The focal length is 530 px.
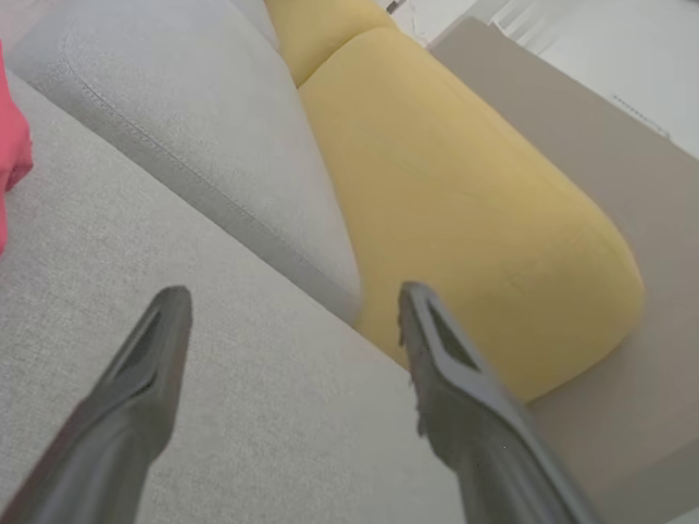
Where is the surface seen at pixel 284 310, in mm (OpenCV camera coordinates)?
(-57, 42, 459)

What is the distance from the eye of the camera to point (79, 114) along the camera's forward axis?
0.528 metres

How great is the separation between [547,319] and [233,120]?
0.534m

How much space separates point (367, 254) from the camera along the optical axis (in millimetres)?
944

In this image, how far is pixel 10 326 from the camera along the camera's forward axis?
0.728 ft

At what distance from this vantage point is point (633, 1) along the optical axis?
1.771 m

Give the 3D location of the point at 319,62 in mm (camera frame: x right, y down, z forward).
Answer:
(-96, -628, 1660)

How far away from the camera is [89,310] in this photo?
264 millimetres

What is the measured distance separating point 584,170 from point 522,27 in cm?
92.8

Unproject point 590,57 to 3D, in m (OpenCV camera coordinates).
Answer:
(0.765, -0.654, 1.756)

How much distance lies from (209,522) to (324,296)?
518mm

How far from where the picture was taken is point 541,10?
1.892 metres

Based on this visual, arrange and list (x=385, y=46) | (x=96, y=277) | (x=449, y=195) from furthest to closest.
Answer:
(x=385, y=46), (x=449, y=195), (x=96, y=277)

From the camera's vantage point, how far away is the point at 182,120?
2.028ft

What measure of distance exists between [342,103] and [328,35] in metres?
0.450

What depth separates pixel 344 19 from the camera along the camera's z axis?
1.680 m

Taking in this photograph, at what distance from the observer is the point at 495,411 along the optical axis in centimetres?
7.7

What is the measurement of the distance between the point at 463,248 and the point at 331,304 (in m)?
0.217

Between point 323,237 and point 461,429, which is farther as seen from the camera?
point 323,237

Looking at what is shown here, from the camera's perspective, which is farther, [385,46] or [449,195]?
[385,46]

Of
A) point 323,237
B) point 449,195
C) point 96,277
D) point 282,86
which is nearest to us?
point 96,277

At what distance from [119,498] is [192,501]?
20.3 centimetres
